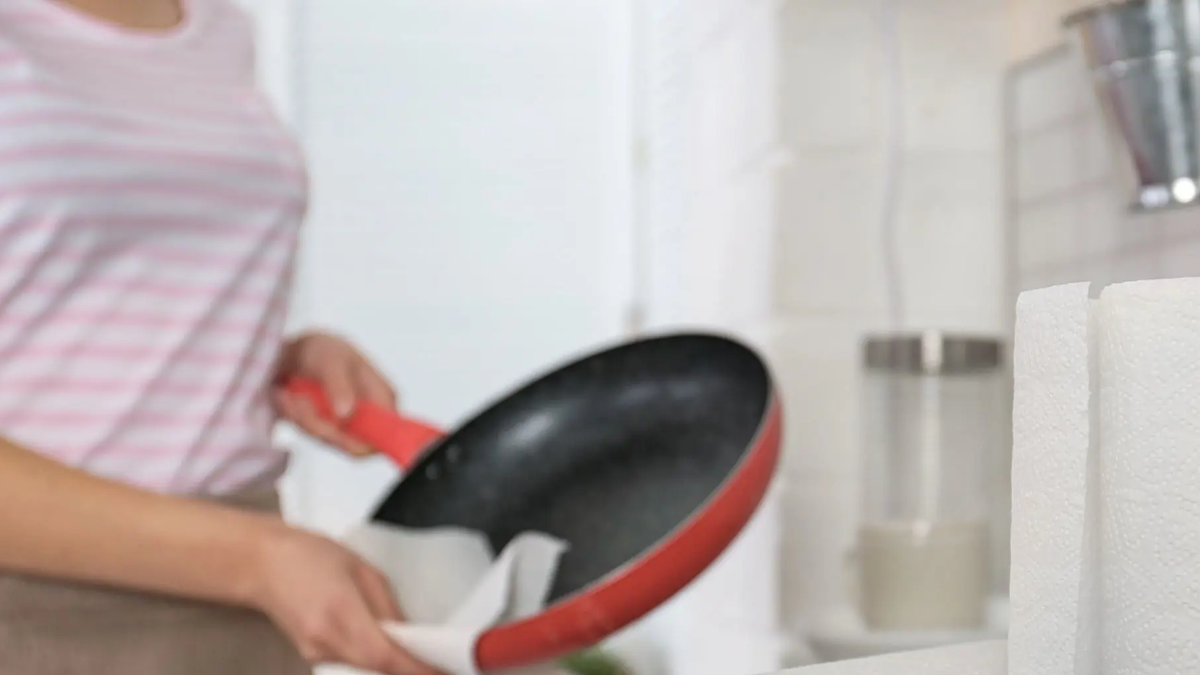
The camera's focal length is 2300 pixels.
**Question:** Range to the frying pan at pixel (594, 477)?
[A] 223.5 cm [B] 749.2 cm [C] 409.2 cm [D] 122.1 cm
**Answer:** D

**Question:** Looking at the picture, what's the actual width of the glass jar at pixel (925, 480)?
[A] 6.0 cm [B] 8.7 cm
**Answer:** B

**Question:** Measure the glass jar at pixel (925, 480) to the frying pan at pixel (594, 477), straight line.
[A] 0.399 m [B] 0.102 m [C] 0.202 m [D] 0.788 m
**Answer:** A

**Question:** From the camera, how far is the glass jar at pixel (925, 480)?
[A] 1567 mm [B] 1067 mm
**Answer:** A

